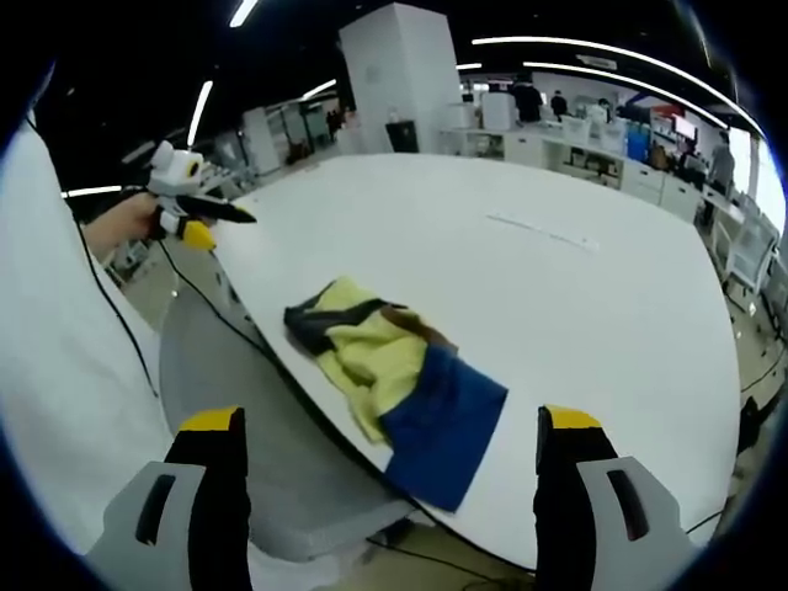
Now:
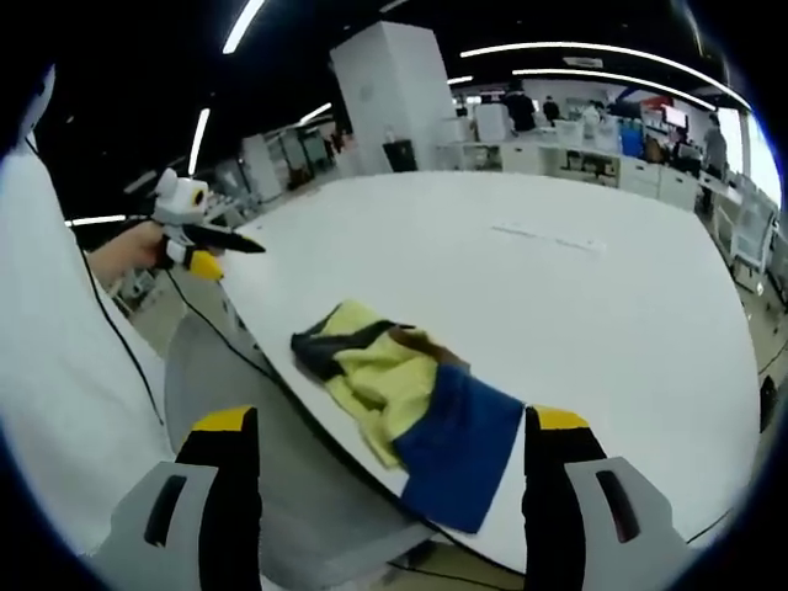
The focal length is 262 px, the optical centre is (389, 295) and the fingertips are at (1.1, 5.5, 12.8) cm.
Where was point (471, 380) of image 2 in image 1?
[458, 363]
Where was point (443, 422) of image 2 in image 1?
[427, 401]
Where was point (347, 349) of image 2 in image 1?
[339, 325]
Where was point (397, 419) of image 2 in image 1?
[385, 396]
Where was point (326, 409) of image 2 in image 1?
[317, 384]
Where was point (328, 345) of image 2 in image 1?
[320, 320]
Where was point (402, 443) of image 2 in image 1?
[388, 420]
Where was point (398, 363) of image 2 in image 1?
[388, 342]
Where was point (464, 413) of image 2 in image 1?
[451, 395]
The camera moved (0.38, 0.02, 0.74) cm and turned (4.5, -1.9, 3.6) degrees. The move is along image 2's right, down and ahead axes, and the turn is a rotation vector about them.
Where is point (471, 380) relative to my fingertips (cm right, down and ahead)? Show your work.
Same point in image 1: (458, 363)
Lens distortion: small
With the camera's turn undone = (458, 363) rotated by (-4.5, 1.9, -3.6) degrees = (474, 381)
Shift in x = 474 − 471 = 3 px, too small to triangulate
Depth by eye ≈ 26.0 cm
Right of the camera ≈ 8.7 cm
Down from the camera ≈ 9.1 cm
From the fingertips = (right, down, depth) − fingertips = (8.7, 9.1, 26.0) − (1.1, 5.5, 12.8) = (7.6, 3.6, 13.2) cm
Would the fingertips close on that exact spot? no
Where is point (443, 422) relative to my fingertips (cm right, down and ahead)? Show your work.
Same point in image 1: (427, 401)
Lens distortion: small
With the camera's turn undone = (427, 401) rotated by (-4.5, 1.9, -3.6) degrees = (445, 423)
Shift in x = 445 − 443 = 2 px, too small to triangulate
Depth by eye ≈ 24.3 cm
Right of the camera ≈ 5.6 cm
Down from the camera ≈ 13.1 cm
From the fingertips = (right, down, depth) − fingertips = (5.6, 13.1, 24.3) − (1.1, 5.5, 12.8) = (4.5, 7.6, 11.5) cm
Would the fingertips close on that exact spot? no
